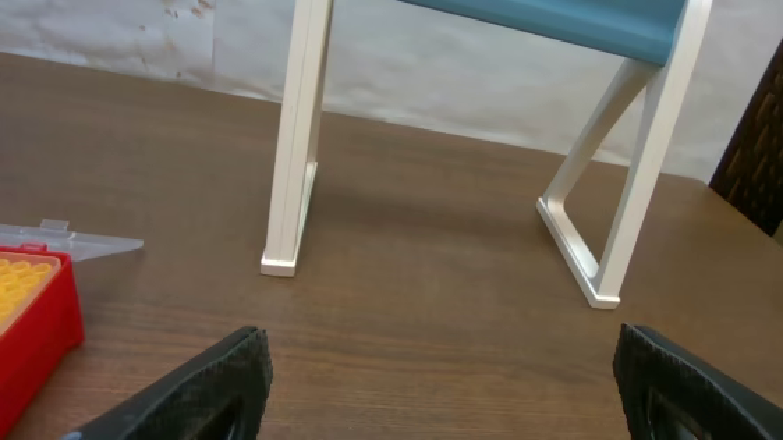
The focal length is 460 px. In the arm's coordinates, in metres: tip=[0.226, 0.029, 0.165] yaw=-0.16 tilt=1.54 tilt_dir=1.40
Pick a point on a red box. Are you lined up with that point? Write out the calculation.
Red box: at (42, 333)
Where the gripper would land if it went straight down: below the picture
Gap right in the picture ≈ -0.175 m
Gap up in the picture ≈ 0.087 m
Picture right, in the arm's axes = (cos(yaw), sin(yaw)) = (cos(-0.16), sin(-0.16)) = (0.987, -0.159)
Picture up, in the arm's axes = (-sin(yaw), cos(yaw)) = (0.159, 0.987)
Move = gap right × picture right + gap up × picture up = -0.175 × (0.987, -0.159) + 0.087 × (0.159, 0.987) = (-0.159, 0.114) m
New position = tip + move = (0.226, 0.029) + (-0.159, 0.114) = (0.067, 0.143) m
Length of the move = √((-0.159)² + 0.114²) = 0.196 m
Lined up (within 0.02 m)? 0.196 ≥ 0.02, so no
